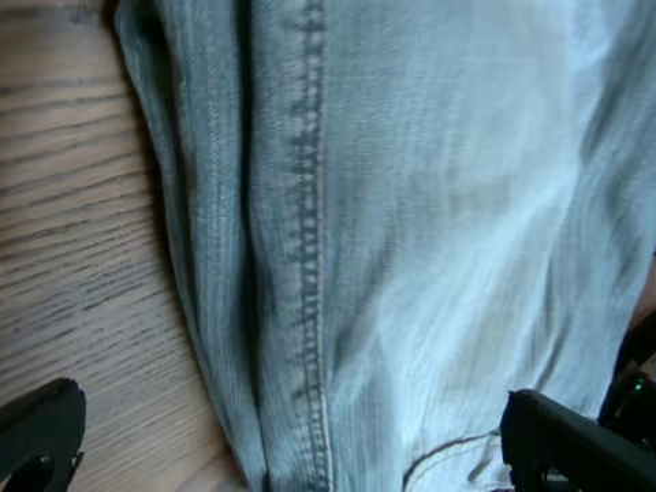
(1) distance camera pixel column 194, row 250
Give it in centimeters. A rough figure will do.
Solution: 13 cm.
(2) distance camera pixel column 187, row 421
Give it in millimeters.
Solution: 164 mm.
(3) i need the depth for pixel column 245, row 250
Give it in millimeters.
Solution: 135 mm.
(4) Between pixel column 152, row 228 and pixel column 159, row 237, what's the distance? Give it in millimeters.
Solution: 3 mm.
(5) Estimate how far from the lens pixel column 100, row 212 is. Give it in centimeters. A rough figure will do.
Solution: 12 cm.
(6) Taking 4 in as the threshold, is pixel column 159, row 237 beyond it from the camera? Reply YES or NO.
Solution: YES.
